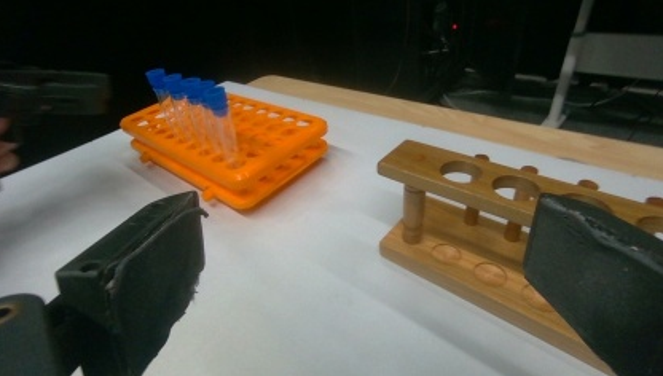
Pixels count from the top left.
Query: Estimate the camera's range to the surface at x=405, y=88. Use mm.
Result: 1605 millimetres
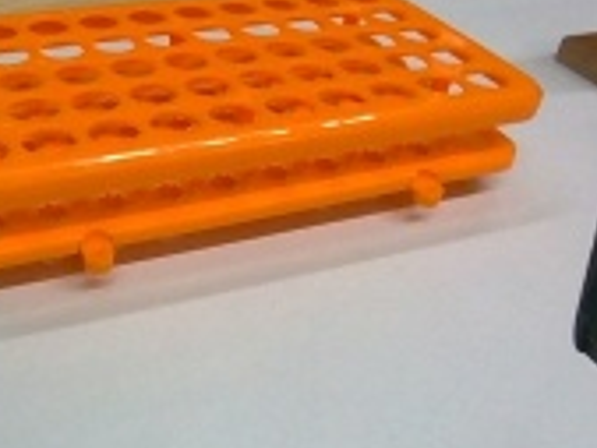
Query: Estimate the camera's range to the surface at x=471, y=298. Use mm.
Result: 294 millimetres
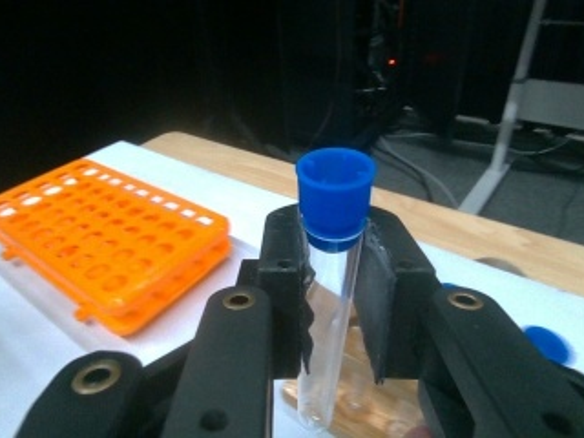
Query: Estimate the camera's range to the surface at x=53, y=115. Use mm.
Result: 1184 millimetres
